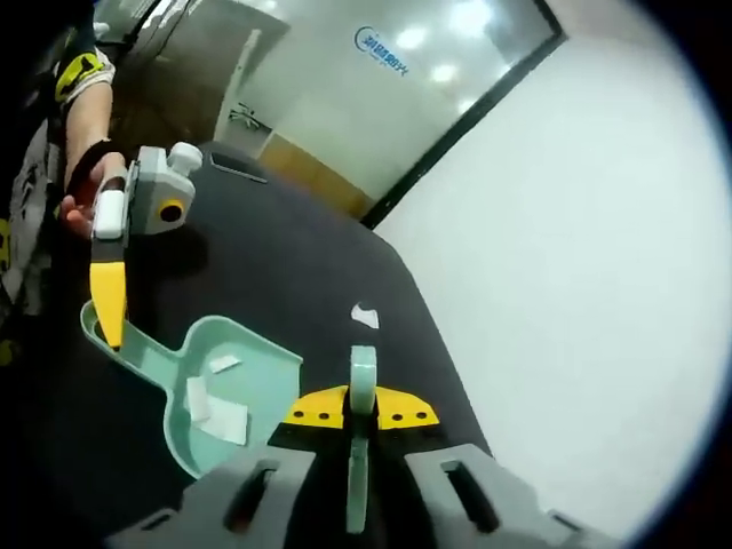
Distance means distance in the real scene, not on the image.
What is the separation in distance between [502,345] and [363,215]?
0.805 metres

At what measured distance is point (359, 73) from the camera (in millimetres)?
638

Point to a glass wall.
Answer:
[378, 80]

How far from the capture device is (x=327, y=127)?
773 millimetres

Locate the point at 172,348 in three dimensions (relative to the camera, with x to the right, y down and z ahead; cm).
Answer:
(-16.3, 6.3, 14.9)

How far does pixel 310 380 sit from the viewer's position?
0.773 ft

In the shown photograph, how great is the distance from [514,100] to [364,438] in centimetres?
113.0

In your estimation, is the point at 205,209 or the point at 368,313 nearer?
the point at 205,209

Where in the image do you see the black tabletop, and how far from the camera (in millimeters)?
(286, 286), 319 millimeters

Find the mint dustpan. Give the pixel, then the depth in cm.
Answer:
[229, 395], 15.9 cm

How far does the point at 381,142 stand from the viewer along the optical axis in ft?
2.762

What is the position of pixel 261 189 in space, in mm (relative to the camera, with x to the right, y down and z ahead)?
(-223, -184, 465)

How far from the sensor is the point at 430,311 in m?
0.644

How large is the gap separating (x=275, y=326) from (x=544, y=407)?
1.648 ft

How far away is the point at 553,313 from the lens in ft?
1.266

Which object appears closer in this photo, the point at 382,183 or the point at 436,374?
the point at 436,374

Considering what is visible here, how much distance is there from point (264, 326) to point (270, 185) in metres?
0.390

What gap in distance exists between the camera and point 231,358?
0.605ft

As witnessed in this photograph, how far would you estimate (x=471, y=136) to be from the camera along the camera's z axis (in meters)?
0.764

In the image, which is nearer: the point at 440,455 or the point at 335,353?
the point at 440,455
